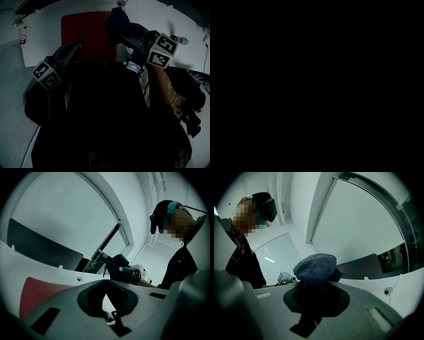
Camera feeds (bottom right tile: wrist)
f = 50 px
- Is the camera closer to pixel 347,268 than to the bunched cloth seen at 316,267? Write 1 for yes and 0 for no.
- 0
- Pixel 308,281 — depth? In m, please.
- 0.08 m
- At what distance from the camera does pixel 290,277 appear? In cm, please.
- 25 cm
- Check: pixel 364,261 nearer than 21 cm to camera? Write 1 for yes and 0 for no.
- 0
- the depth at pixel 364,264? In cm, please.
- 32 cm
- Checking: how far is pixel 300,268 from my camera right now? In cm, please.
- 9 cm
